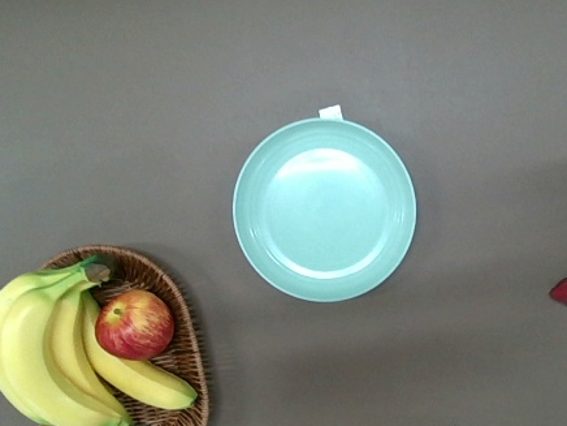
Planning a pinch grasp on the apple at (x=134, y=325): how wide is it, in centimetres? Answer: 8 cm
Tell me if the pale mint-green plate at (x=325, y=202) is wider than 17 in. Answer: No
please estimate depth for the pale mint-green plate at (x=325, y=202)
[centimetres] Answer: 56 cm
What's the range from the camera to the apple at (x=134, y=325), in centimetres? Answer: 52 cm
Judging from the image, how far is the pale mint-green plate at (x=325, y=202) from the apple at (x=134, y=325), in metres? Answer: 0.24 m
